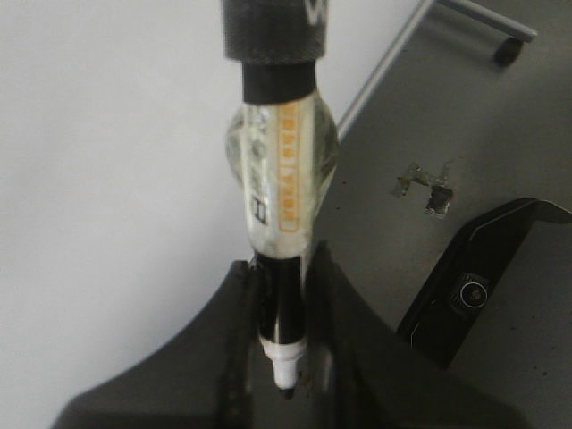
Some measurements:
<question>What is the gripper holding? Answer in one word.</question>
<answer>Marker</answer>
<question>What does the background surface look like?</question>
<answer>It is a plain surface, pale and whitish on the left and dull grey on the right.</answer>
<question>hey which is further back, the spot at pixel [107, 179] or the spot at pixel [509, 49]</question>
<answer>spot at pixel [509, 49]</answer>
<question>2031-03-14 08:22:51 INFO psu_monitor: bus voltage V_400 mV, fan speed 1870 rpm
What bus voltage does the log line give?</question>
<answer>V_400 mV</answer>
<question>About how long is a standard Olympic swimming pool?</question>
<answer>An Olympic swimming pool is 50 metres long.</answer>
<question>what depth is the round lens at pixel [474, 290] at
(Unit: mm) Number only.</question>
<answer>845</answer>
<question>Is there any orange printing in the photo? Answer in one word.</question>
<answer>Yes</answer>
